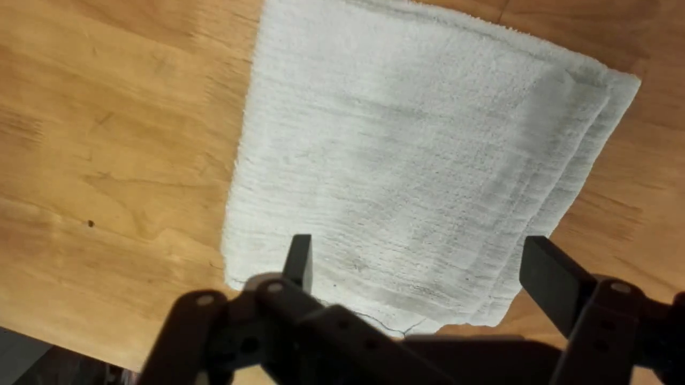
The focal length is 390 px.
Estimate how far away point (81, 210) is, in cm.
30.5
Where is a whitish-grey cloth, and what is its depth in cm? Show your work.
Location: (429, 124)
Endpoints: (244, 120), (563, 213)
Span in the image = √((563 − 244)² + (213 − 120)²) = 332 px
Real span ≈ 21.7 cm
Depth = focal length × real span / span in the image = 390 × 21.7 / 332 = 25.5 cm
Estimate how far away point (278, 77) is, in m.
0.243
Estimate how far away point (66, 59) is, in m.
0.255
